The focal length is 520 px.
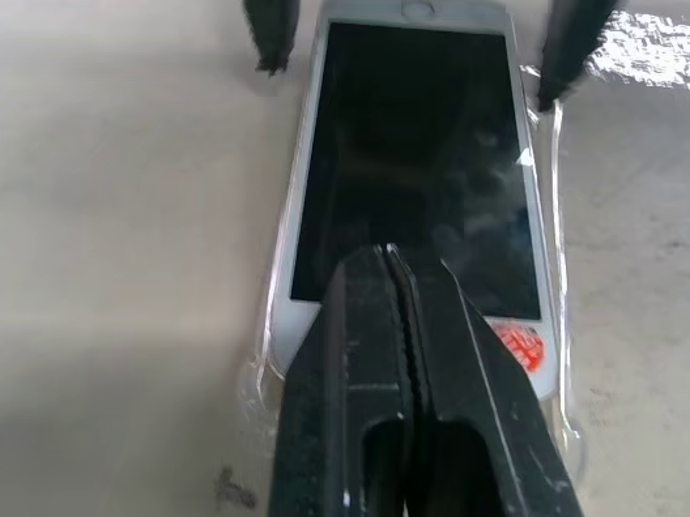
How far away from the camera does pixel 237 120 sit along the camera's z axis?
0.438ft

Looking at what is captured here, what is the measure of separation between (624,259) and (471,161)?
0.039 metres

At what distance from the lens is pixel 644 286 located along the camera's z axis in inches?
4.27

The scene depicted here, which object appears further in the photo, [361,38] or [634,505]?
[361,38]

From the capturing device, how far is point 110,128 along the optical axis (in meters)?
0.130

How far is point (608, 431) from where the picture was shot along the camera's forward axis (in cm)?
9.1

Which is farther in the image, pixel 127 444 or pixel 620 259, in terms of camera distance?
pixel 620 259

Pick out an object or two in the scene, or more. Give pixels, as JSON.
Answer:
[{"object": "white smartphone", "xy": [416, 170]}]

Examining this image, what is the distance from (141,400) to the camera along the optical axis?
0.091 m

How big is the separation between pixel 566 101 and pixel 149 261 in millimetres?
118

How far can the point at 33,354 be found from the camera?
95 mm

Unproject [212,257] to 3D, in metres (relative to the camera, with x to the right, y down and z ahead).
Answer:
(-0.028, 0.000, 0.109)

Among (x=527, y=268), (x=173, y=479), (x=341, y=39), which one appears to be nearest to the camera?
(x=173, y=479)

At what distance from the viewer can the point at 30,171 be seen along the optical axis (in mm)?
121

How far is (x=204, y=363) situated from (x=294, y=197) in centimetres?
3.9

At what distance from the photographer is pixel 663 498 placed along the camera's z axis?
0.085 m

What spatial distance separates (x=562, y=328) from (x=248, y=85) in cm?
10.1

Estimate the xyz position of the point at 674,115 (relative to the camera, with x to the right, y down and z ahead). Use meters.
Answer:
(0.090, -0.039, 0.140)
